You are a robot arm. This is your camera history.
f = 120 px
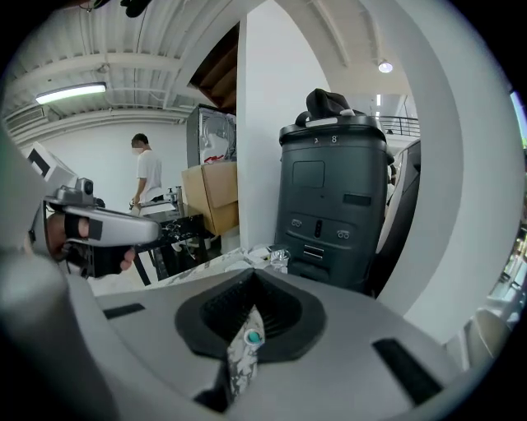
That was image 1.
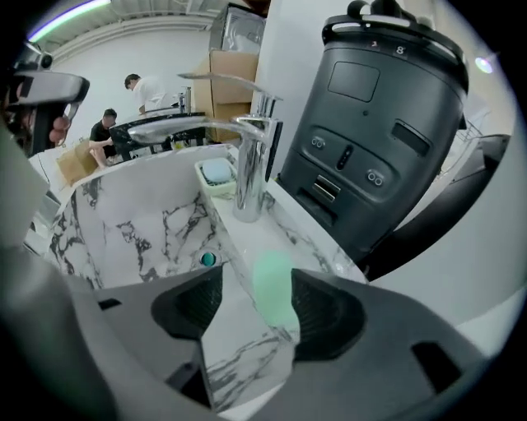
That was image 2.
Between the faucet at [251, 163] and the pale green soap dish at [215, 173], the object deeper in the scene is the pale green soap dish.
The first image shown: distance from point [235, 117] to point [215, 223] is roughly 1.53 m
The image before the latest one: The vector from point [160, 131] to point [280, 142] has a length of 3.05 m.
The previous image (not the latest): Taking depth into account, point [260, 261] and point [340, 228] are 0.38 m apart.
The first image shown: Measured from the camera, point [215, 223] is 0.77 m away.
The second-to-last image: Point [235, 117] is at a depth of 1.46 m.
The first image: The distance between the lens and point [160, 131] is 2.05 m.
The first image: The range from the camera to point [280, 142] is 0.61 m.
